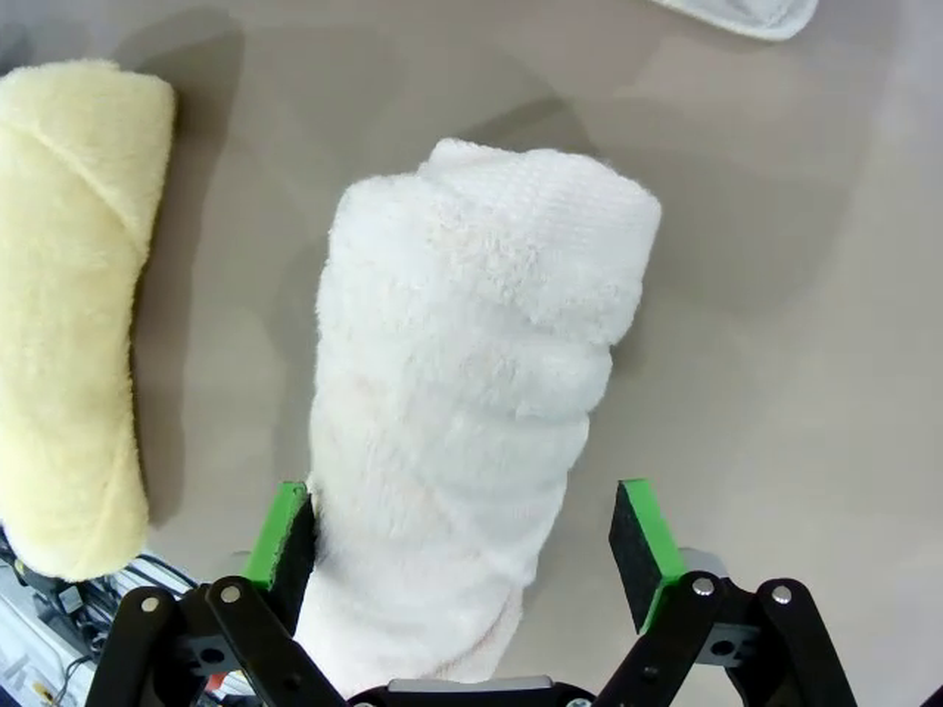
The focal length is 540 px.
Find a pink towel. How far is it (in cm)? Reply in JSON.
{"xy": [472, 399], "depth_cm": 10.9}
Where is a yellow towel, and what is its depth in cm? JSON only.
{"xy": [74, 310], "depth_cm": 14.4}
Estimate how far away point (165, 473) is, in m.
0.224
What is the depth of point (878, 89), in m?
0.118
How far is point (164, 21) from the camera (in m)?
0.154
